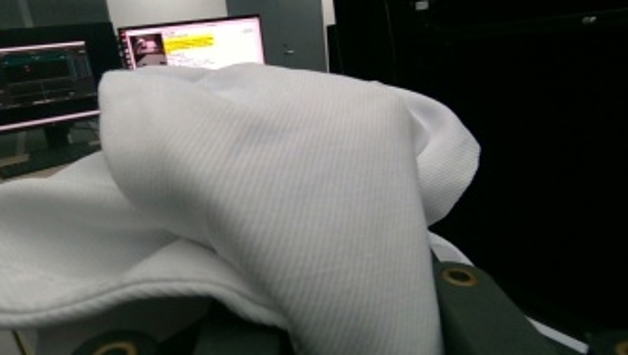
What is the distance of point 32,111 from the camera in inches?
57.48

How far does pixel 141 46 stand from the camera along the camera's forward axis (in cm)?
154.9

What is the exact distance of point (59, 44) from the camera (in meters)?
1.470

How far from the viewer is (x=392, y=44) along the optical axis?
1403mm

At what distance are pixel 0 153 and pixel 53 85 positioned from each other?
16.64 inches

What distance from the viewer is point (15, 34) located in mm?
1399

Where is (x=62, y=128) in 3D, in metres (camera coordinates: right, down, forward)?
(-1.008, -0.197, 1.577)

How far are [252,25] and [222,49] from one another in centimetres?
17.9

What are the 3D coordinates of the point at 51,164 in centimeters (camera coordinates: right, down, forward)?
(-95.2, -4.8, 141.8)

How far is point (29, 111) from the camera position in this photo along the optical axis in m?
1.453

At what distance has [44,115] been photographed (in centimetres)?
148.1

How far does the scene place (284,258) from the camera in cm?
6.4

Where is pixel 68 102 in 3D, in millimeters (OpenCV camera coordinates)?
(-945, -290, 1517)

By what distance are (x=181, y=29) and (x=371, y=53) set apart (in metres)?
0.779

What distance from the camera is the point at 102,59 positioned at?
1.551 meters

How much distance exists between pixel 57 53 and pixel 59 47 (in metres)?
0.022
